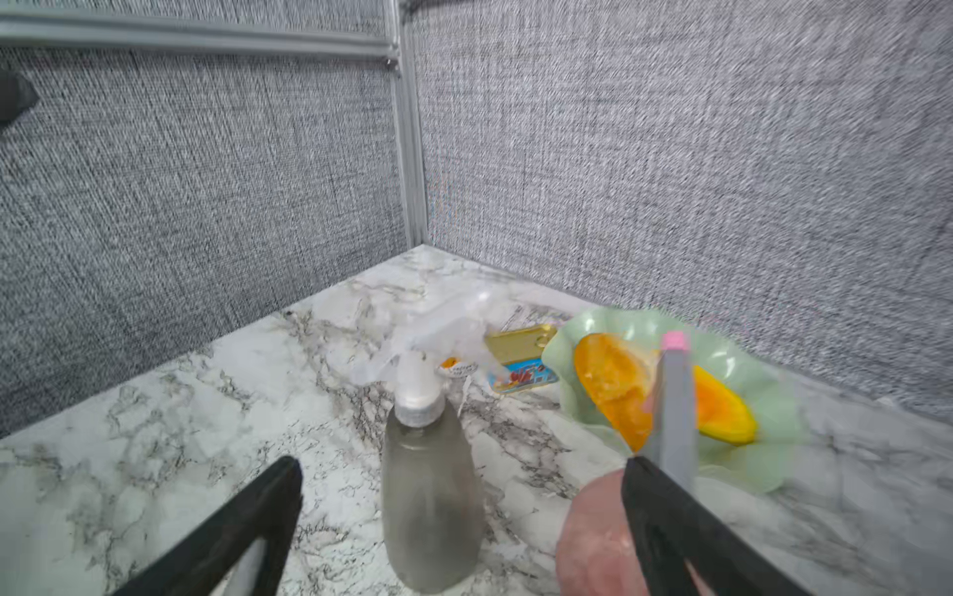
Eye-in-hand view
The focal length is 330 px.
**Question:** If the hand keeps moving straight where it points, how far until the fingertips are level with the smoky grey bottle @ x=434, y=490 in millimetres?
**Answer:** 73mm

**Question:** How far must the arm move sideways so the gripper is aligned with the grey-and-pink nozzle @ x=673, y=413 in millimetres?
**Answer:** right: 103mm

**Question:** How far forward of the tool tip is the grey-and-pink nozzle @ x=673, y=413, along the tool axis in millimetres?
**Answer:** 62mm

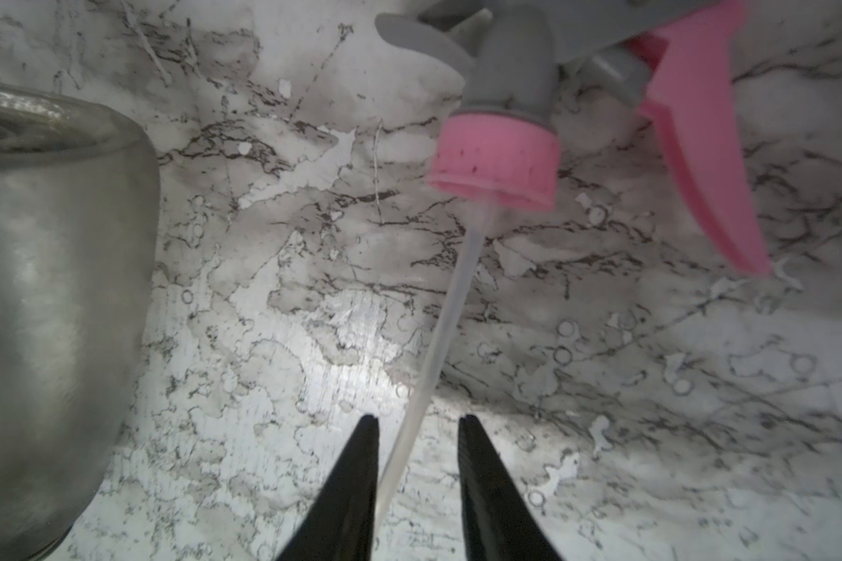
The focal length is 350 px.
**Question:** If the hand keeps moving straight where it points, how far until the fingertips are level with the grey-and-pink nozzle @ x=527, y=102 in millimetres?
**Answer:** 19mm

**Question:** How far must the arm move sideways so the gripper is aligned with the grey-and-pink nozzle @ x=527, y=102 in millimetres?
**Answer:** right: 23mm

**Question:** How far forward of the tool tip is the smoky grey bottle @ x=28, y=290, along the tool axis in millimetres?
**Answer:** 15mm

